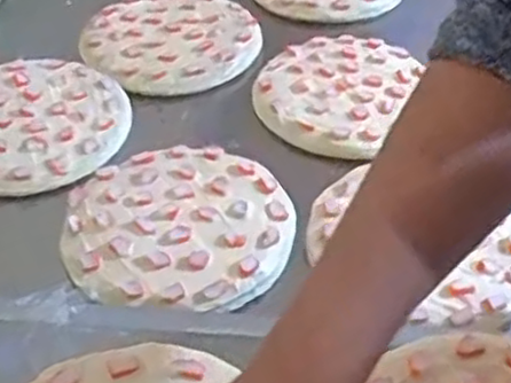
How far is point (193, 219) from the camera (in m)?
0.678
